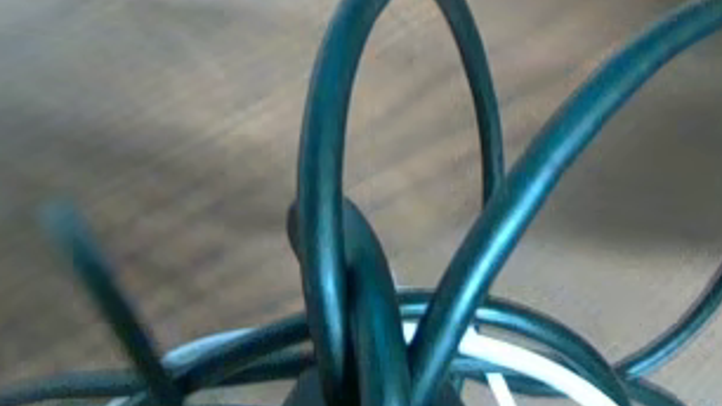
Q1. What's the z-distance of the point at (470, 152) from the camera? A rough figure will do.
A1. Somewhere near 13 in.

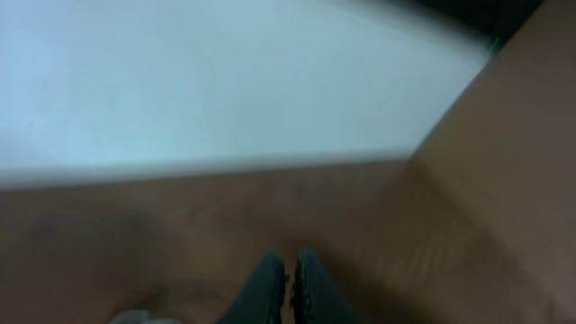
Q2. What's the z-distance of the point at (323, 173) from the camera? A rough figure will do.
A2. Somewhere near 29 in.

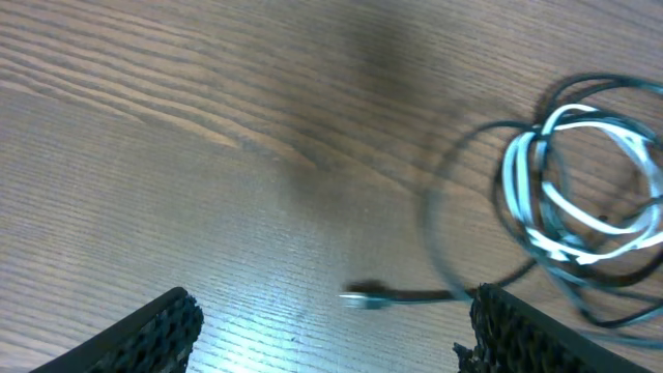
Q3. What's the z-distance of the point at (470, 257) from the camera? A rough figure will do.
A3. Somewhere near 10 in.

